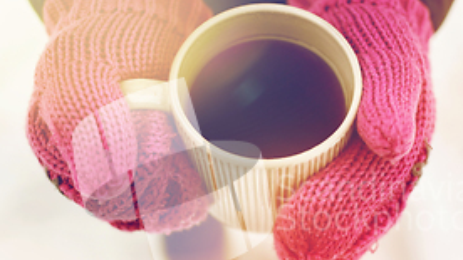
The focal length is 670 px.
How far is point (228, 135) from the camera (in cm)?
32.5
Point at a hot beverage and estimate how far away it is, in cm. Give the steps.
Pixel: (267, 98)
Edges: (190, 91), (346, 106)
Apparent size = √((346 − 190)² + (106 − 91)²) = 157 px
Physical size ≈ 7.8 cm
Distance = focal length × physical size ÷ apparent size = 670 × 7.8 ÷ 157 = 33.3 cm
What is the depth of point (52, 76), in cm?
32.7
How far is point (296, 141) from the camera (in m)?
0.329
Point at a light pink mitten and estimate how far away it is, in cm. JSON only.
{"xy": [94, 103], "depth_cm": 31.3}
